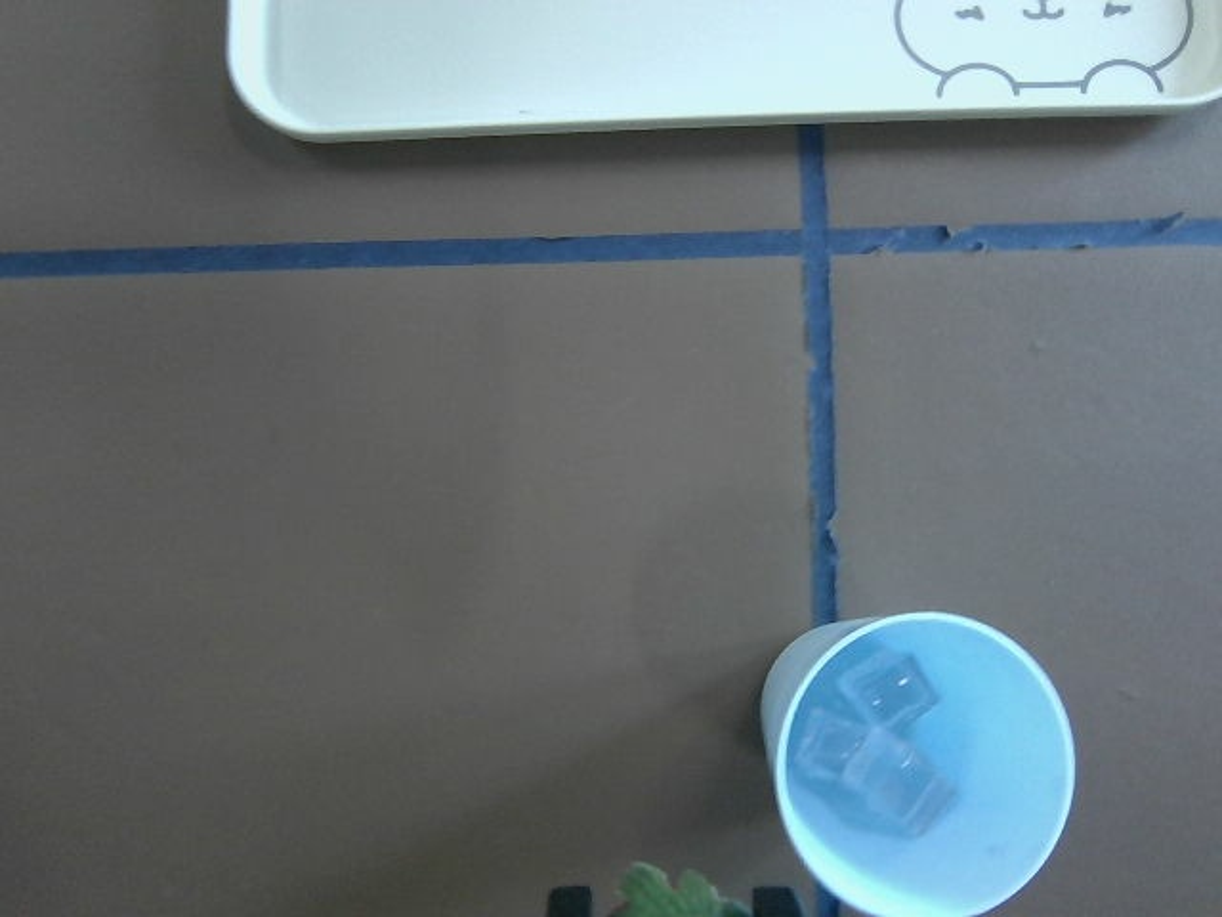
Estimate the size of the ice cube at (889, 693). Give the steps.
Actual size ≈ 2.3 cm
Endpoints: (867, 660), (909, 723)
Size in the image = √((909 − 867)² + (723 − 660)²) = 76 px
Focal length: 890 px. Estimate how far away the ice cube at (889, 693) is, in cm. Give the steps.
Depth = focal length × actual size / size in the image = 890 × 2.3 / 76 = 26.9 cm
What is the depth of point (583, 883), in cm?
27.1
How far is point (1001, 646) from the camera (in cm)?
25.1
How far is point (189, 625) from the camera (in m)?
0.279
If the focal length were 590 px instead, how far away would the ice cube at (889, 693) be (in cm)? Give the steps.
Depth = focal length × actual size / size in the image = 590 × 2.3 / 76 = 17.9 cm
